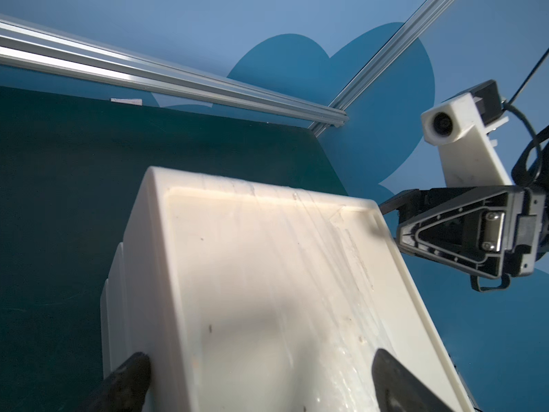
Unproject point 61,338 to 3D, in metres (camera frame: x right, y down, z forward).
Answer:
(-0.202, 0.116, 0.197)

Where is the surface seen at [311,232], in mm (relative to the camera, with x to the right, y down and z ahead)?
(24, 18, 159)

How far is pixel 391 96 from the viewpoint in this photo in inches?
25.62

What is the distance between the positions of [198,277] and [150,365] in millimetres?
36

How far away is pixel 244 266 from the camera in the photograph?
11.9cm

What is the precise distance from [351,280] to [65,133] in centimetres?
36.8

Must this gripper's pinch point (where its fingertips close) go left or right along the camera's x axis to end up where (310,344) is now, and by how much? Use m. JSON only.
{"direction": "right", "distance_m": 0.025}

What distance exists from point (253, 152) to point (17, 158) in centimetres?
36.3

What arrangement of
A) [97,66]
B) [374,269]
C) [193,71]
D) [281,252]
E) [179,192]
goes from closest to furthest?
[179,192] < [281,252] < [374,269] < [97,66] < [193,71]

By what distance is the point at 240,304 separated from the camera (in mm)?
109

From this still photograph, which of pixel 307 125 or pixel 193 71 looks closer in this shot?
pixel 193 71

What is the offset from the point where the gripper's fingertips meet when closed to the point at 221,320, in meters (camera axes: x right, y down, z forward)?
(-0.018, -0.008, 0.010)

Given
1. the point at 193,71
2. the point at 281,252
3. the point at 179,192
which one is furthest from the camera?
the point at 193,71

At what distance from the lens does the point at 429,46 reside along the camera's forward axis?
1.952 feet

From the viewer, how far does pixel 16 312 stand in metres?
0.186

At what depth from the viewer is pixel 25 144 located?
0.251 meters

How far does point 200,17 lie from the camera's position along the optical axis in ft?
1.137

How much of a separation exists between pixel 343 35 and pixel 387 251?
49.7cm

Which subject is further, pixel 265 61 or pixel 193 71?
pixel 265 61

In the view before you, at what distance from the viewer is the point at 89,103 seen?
12.74 inches

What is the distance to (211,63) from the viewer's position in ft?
1.364

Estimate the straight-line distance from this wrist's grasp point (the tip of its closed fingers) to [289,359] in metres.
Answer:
0.029

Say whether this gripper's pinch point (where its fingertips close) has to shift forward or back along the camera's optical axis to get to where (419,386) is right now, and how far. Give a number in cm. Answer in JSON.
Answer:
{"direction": "back", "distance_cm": 2.1}

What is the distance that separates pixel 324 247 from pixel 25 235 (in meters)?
0.290

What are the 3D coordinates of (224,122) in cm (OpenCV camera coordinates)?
(-10.9, -16.2, 49.5)

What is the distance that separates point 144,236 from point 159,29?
0.347 m

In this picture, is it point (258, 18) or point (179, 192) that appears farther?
point (258, 18)
